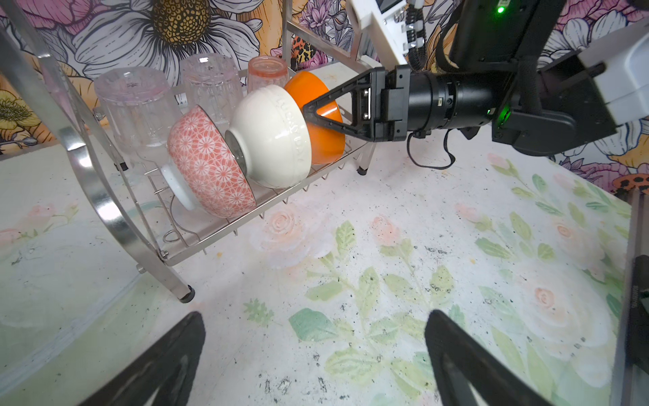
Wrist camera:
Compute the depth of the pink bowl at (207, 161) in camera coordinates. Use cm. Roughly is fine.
19 cm.
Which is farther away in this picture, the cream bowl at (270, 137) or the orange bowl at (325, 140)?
The orange bowl.
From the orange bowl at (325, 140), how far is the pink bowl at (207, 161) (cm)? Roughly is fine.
13 cm.
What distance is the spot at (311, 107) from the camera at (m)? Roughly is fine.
0.25 m.
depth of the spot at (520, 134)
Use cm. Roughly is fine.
22 cm.
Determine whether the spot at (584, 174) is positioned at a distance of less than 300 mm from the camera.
No.
